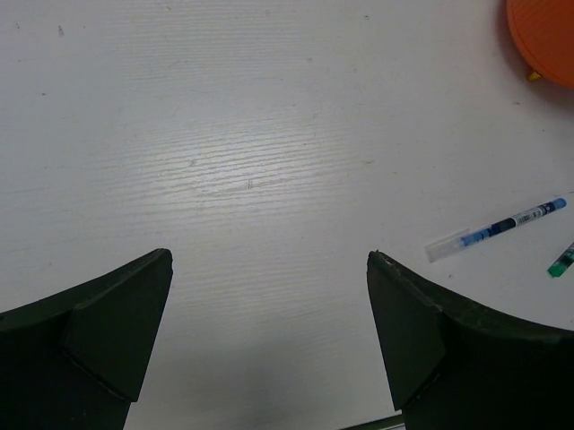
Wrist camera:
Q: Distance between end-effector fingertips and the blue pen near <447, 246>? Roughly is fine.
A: Approx. 21 cm
